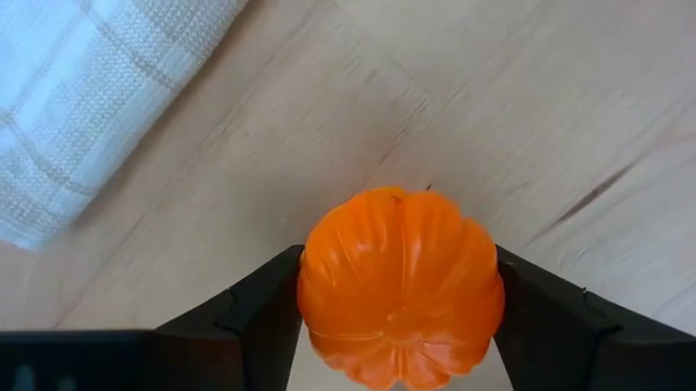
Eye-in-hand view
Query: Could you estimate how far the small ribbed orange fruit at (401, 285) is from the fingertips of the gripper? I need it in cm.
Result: 3.9 cm
